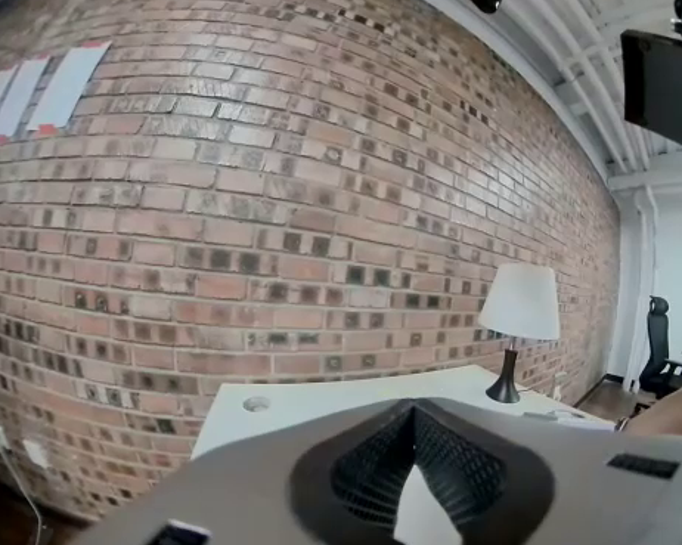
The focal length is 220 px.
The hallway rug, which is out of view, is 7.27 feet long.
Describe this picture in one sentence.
A gripper's dark fingers point toward a white table with a lamp on it, in front of a large brick wall.
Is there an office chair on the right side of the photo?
Yes, a black one.
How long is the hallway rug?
The hallway rug is 7.27 feet long.
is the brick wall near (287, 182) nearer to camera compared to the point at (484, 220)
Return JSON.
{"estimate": true}
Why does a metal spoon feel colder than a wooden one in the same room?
Metal conducts heat away from your hand faster than wood does.
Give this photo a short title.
Lamp by a Brick Wall
